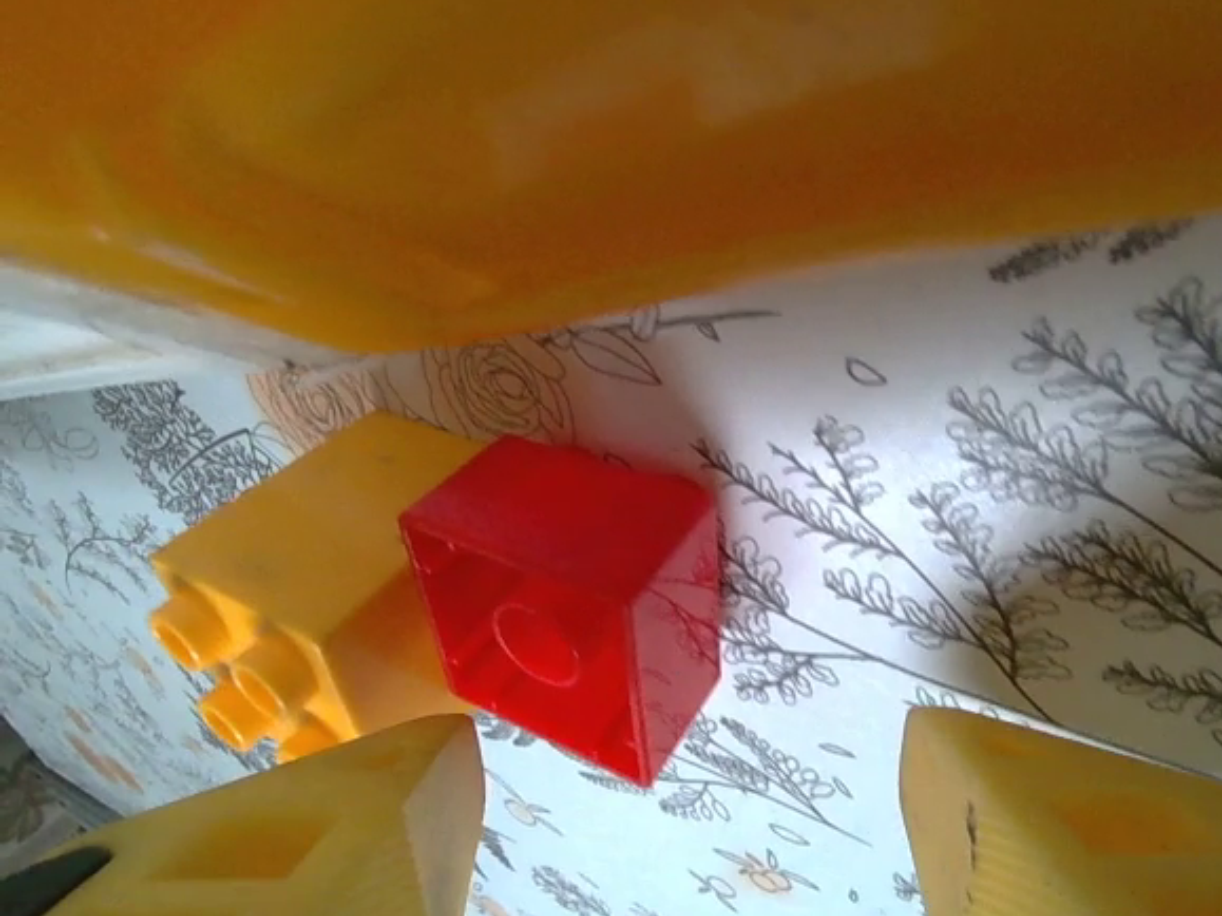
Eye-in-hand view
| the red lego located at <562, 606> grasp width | 4.5 cm |
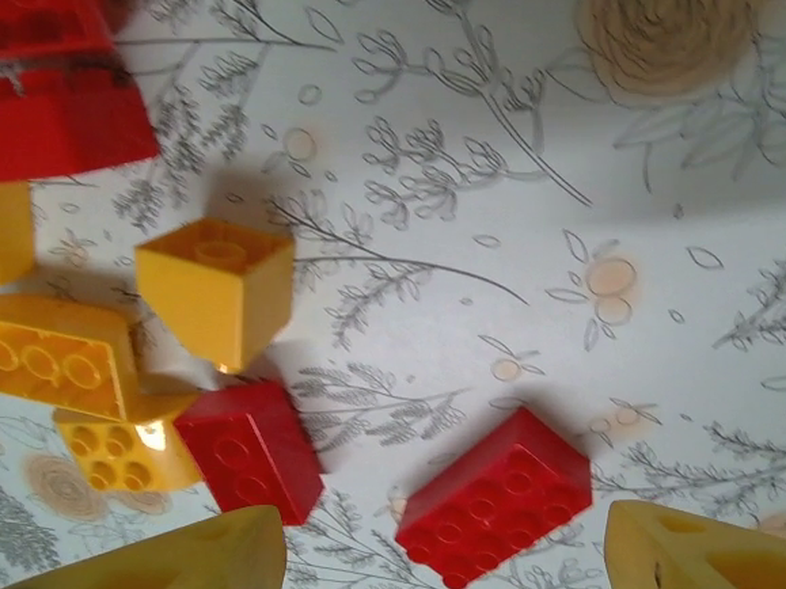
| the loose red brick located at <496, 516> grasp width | 3.6 cm |
